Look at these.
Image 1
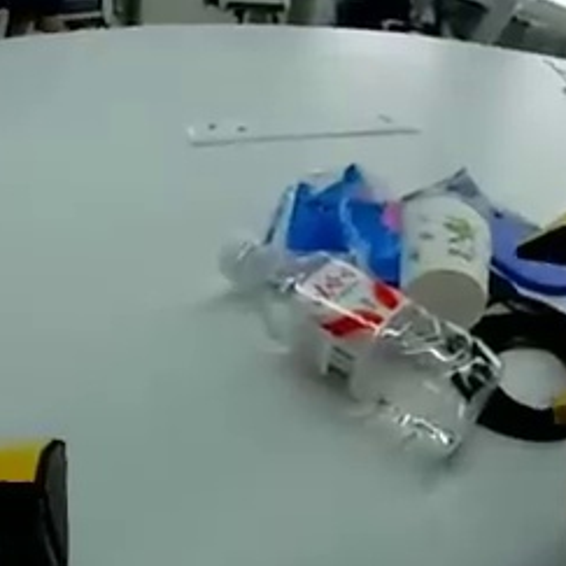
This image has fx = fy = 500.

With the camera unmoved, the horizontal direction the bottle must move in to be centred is left.
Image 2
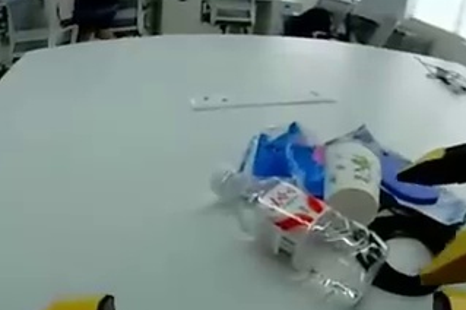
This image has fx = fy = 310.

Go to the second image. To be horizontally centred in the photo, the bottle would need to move left.
